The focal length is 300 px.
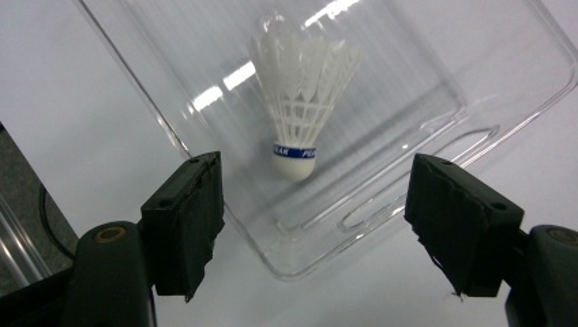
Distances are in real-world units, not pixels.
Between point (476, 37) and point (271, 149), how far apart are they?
0.156 m

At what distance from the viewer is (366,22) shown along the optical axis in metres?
0.197

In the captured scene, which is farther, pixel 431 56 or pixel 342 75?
pixel 431 56

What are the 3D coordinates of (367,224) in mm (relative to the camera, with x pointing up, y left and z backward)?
(-40, -52, -196)

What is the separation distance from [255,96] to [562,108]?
205 millimetres

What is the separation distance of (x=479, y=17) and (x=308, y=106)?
0.139 m

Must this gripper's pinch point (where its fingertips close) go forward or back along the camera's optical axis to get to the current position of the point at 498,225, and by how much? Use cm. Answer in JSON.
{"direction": "back", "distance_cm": 4.5}

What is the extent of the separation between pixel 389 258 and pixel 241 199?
0.105 m

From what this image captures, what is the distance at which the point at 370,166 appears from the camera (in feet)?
0.644

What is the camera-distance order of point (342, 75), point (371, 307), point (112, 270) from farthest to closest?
point (371, 307) → point (342, 75) → point (112, 270)

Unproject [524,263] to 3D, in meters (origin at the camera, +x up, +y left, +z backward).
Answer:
(-0.022, -0.051, -0.063)

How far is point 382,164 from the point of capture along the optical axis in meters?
0.196

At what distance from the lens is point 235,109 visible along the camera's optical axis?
198mm

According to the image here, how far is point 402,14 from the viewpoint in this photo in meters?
0.197

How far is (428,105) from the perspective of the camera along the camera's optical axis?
19.6 centimetres

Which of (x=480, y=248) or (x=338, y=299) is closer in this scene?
(x=480, y=248)

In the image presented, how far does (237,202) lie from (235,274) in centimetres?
4.8

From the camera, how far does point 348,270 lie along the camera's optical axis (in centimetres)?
19.6

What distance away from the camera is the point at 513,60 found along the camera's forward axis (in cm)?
19.6

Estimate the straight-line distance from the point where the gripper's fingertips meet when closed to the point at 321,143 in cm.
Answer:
8.7

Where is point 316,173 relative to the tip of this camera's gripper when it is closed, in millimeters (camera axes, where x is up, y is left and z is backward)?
(-5, -9, -85)

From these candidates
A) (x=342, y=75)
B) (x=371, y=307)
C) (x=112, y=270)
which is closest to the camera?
(x=112, y=270)

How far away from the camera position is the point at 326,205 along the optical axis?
19.6 centimetres

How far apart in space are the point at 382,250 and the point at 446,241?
0.399ft

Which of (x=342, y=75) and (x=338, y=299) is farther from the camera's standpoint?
(x=338, y=299)

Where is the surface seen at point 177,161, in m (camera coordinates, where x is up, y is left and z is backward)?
(0.002, 0.075, -0.199)

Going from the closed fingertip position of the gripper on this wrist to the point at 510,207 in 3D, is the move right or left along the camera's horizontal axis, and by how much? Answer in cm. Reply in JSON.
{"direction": "right", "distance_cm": 4.1}
